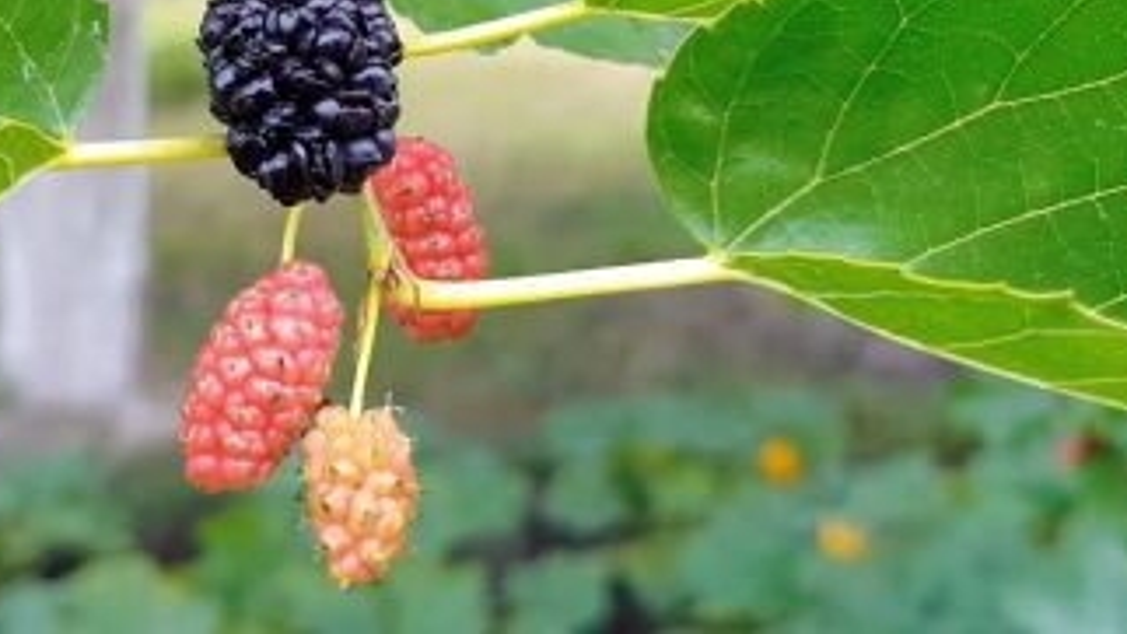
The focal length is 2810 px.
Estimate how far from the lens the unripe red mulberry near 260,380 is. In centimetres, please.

23.9

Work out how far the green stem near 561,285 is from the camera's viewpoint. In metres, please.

0.241

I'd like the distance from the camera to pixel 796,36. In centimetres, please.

24.3

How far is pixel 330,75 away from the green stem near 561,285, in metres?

0.027

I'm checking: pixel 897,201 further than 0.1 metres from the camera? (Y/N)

Y

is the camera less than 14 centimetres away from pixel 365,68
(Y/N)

N

